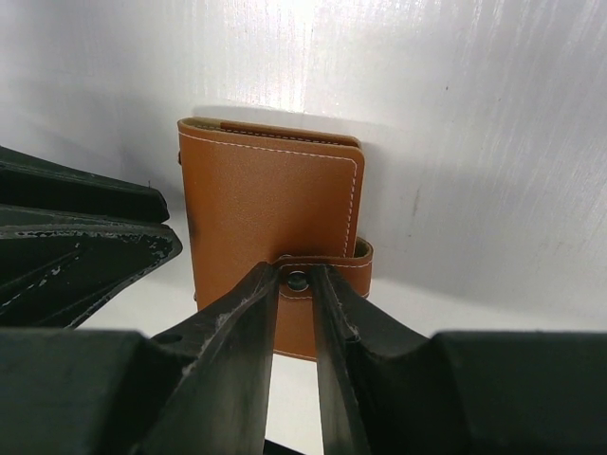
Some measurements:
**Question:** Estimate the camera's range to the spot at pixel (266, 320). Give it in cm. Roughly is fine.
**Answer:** 11 centimeters

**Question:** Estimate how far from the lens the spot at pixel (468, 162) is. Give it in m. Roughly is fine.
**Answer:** 0.14 meters

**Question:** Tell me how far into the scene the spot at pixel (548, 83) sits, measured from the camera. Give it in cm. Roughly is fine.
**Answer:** 12 centimeters

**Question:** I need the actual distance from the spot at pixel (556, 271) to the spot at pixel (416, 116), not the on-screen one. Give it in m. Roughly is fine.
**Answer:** 0.08 meters

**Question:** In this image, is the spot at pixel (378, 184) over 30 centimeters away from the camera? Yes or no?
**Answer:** no

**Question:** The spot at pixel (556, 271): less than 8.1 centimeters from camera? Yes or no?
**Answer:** no

